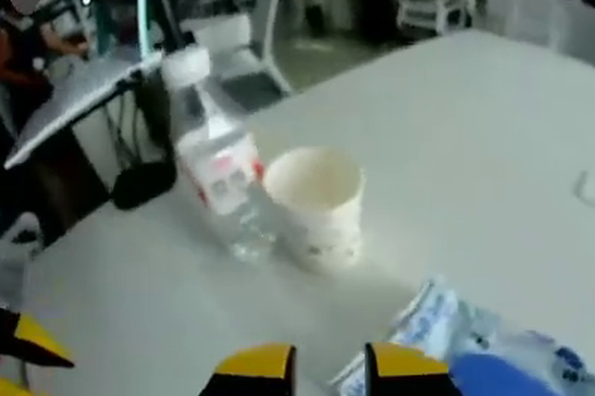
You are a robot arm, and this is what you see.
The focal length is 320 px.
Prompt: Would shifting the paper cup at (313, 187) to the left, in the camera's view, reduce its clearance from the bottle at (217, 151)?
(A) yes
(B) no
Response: A

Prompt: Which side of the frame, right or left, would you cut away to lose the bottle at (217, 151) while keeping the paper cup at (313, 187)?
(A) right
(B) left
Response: B

